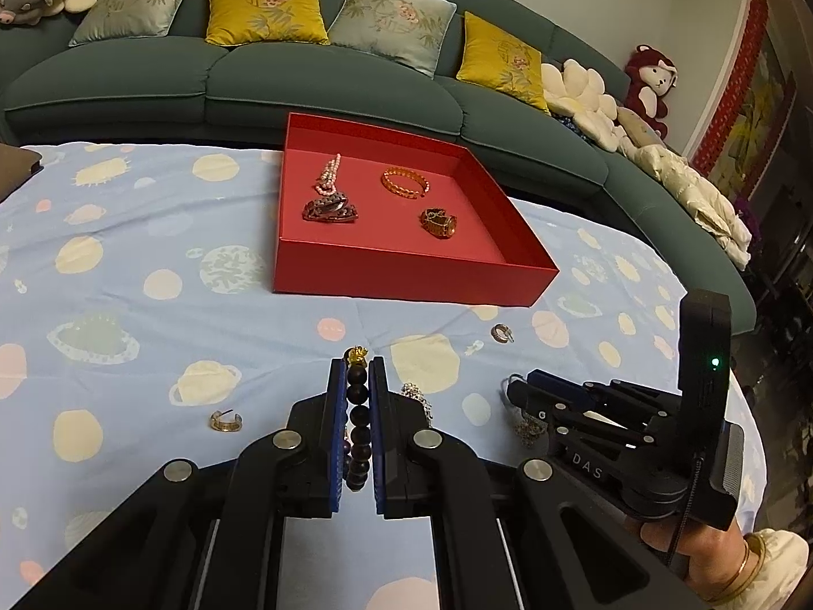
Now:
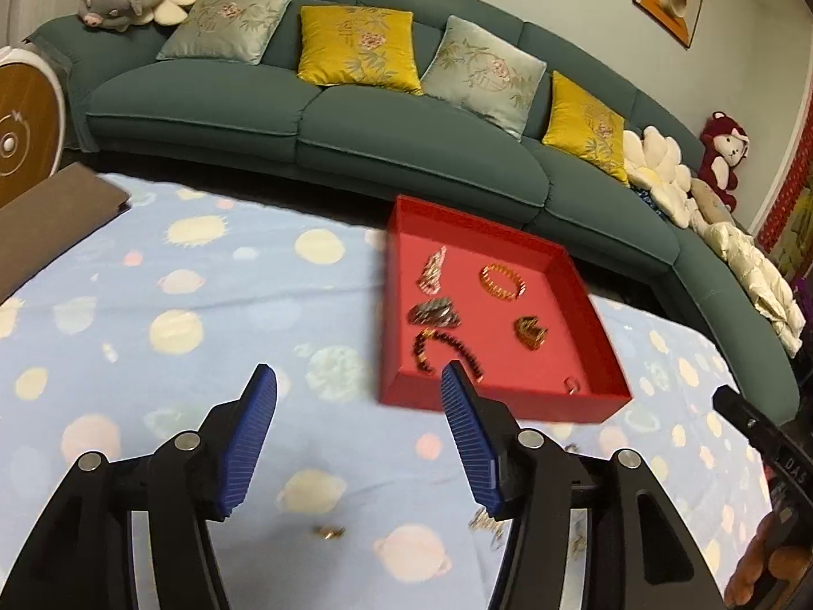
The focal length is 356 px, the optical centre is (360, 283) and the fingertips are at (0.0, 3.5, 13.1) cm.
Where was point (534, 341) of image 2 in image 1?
[442, 229]
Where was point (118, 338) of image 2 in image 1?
[28, 272]
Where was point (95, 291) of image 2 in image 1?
[9, 239]
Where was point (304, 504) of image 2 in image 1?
[198, 395]
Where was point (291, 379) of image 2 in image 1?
[184, 278]
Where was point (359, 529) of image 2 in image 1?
[256, 415]
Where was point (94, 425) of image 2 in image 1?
[5, 353]
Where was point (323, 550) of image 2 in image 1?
[220, 443]
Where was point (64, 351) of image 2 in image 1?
out of view
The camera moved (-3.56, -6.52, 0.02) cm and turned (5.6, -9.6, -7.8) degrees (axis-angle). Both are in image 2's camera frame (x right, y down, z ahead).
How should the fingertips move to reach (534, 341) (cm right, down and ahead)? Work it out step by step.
Same point in image 1: (442, 229)
Lens distortion: too large to triangulate
Depth by eye ~ 32.9 cm
Right of the camera ~ 17.8 cm
Down from the camera ~ 6.0 cm
Offset = (right, down, depth) - fingertips = (17.8, 6.0, 32.9) - (0.0, 3.5, 13.1) = (17.8, 2.5, 19.8) cm
Between the fingers? no
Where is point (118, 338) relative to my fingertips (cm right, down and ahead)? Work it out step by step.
Same point in image 1: (28, 272)
Lens distortion: too large to triangulate
Depth by eye ~ 23.0 cm
Right of the camera ~ -19.1 cm
Down from the camera ~ 4.3 cm
Offset = (right, down, depth) - fingertips = (-19.1, 4.3, 23.0) - (0.0, 3.5, 13.1) = (-19.1, 0.8, 9.9) cm
Between the fingers? no
